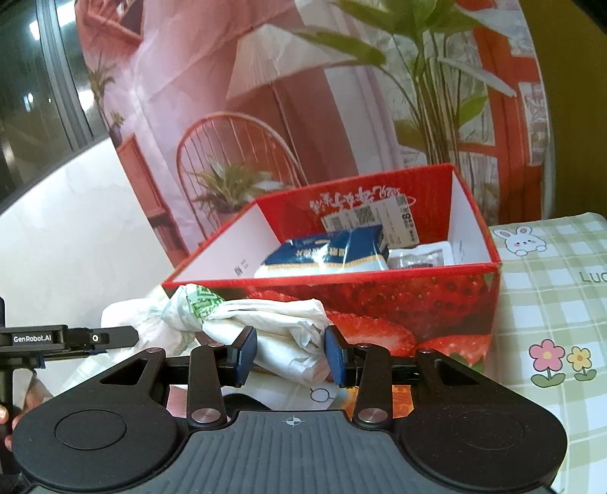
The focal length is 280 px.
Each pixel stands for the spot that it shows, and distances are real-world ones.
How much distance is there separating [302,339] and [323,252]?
19.8cm

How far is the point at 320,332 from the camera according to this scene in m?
0.13

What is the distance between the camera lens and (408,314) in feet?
0.59

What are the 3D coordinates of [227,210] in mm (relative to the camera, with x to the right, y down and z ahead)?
(-169, -144, 745)

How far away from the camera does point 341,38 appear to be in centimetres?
37.9

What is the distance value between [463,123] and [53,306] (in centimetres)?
149.2

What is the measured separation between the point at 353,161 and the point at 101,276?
1125 mm

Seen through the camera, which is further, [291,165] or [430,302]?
[291,165]

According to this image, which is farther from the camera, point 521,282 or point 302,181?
point 302,181

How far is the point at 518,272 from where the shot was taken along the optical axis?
0.906 feet

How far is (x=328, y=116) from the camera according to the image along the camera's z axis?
1.597ft

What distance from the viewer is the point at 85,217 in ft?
3.20

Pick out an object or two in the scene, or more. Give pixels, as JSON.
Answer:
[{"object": "dark window", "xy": [33, 95]}]

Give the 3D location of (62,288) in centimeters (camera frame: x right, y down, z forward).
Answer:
(-98.2, 10.3, 92.9)

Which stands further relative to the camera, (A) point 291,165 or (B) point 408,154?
(A) point 291,165

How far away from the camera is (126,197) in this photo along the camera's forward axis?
1.07m

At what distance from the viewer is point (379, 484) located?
3.6 cm

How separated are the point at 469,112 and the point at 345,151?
10.19 inches
